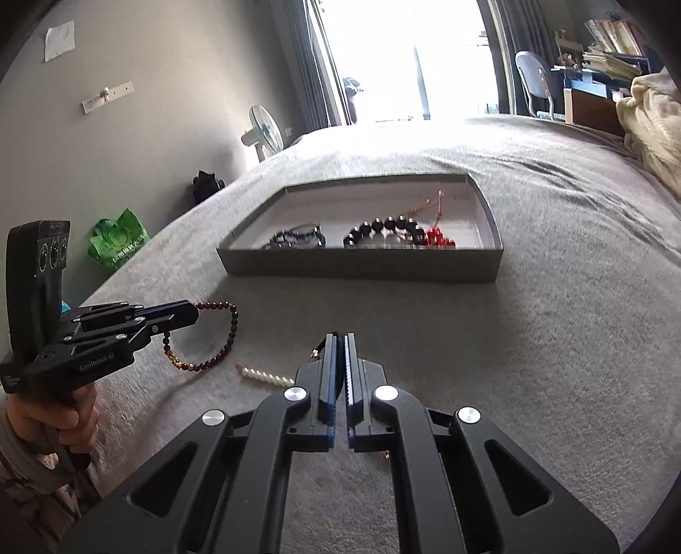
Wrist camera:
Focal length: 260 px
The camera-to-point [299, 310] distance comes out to 22.6 centimeters.
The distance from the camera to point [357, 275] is 24.0 centimeters.
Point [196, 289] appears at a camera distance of 28.9 centimeters.
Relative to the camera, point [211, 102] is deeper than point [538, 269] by 121.7 centimeters.
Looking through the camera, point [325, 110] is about 216.6 centimeters away.
